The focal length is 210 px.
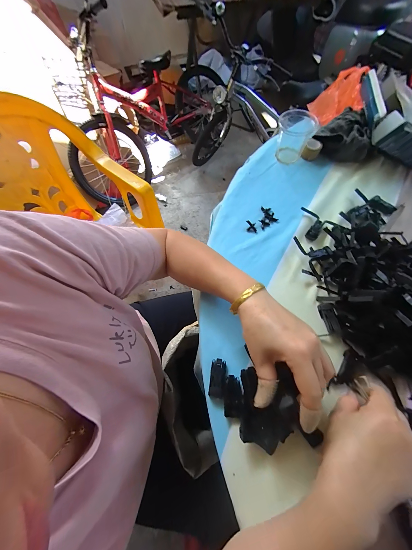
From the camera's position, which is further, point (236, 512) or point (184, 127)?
point (184, 127)

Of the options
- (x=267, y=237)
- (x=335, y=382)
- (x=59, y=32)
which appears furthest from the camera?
(x=59, y=32)

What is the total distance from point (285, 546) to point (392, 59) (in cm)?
211.1

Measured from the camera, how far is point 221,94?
3.776ft

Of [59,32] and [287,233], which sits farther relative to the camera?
[59,32]

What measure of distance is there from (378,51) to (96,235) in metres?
2.02

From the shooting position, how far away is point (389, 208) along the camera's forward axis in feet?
1.26

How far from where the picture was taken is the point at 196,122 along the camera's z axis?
1.67 meters

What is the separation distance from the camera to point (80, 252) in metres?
0.20

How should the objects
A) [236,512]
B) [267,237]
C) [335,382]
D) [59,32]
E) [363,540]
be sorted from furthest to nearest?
[59,32], [267,237], [335,382], [236,512], [363,540]

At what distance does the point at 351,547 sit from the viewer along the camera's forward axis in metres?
0.17

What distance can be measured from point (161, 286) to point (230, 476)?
3.292 feet

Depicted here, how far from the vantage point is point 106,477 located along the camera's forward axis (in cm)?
18.8

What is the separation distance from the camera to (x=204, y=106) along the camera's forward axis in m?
1.63

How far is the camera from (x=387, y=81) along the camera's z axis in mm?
417

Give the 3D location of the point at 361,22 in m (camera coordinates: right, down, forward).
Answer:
(1.058, -1.716, 1.405)

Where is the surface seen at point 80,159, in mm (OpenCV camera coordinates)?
(-784, -719, 1287)

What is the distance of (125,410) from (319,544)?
21.5 cm

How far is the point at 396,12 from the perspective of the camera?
1313 millimetres

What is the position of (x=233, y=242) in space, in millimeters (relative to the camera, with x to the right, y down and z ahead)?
(50, -59, 375)

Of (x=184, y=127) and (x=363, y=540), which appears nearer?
(x=363, y=540)

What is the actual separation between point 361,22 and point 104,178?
6.660ft

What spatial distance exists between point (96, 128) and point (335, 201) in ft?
4.96
